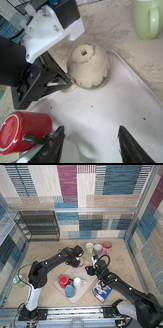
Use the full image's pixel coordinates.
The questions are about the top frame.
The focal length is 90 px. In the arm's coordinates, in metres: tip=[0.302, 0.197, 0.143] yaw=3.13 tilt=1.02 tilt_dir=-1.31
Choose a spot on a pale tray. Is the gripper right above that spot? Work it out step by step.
Pale tray: at (117, 99)
Going straight down, the gripper lands at: (114, 132)
Offset right in the image ≈ 0.017 m
Offset up in the image ≈ 0.065 m
Image right, in the arm's axes = (cos(yaw), sin(yaw)) = (cos(3.13), sin(3.13)) = (-1.000, 0.012)
Image up, in the arm's axes = (-sin(yaw), cos(yaw)) = (-0.012, -1.000)
Move = offset right · image right + offset up · image up = 0.017 · (-1.000, 0.012) + 0.065 · (-0.012, -1.000) = (-0.018, -0.065) m
New position = tip + move = (0.302, 0.197) + (-0.018, -0.065) = (0.284, 0.132) m
Distance to move = √((-0.018)² + (-0.065)²) = 0.067 m
Lined up (within 0.02 m)? 0.067 ≥ 0.02, so no
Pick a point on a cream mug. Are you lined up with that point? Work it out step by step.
Cream mug: at (88, 66)
Going straight down, the gripper lands at: (114, 132)
Offset right in the image ≈ -0.016 m
Offset up in the image ≈ 0.103 m
Image right, in the arm's axes = (cos(yaw), sin(yaw)) = (cos(3.13), sin(3.13)) = (-1.000, 0.012)
Image up, in the arm's axes = (-sin(yaw), cos(yaw)) = (-0.012, -1.000)
Move = offset right · image right + offset up · image up = -0.016 · (-1.000, 0.012) + 0.103 · (-0.012, -1.000) = (0.015, -0.103) m
New position = tip + move = (0.302, 0.197) + (0.015, -0.103) = (0.317, 0.094) m
Distance to move = √(0.015² + (-0.103)²) = 0.104 m
Lined up (within 0.02 m)? 0.104 ≥ 0.02, so no
